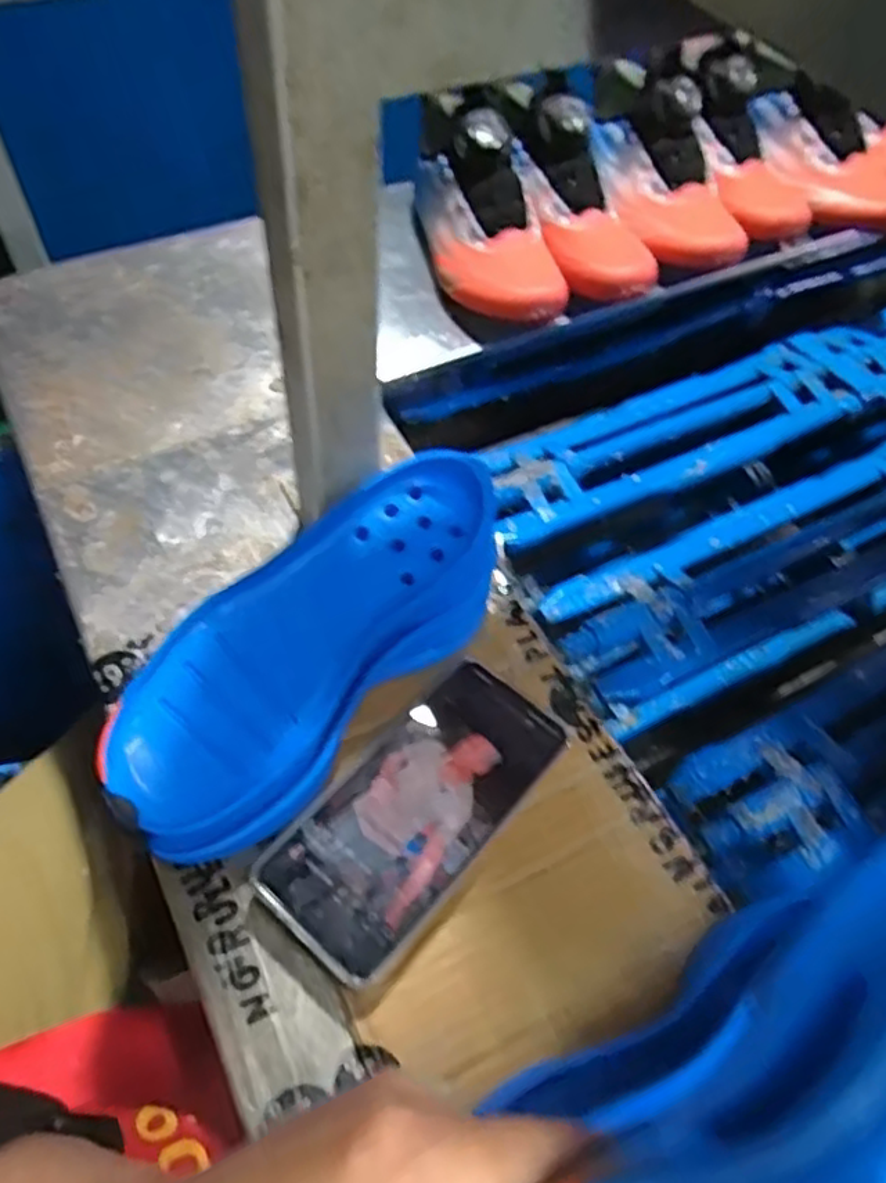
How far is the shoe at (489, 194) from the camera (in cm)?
61.5
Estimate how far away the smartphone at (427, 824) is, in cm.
39.3
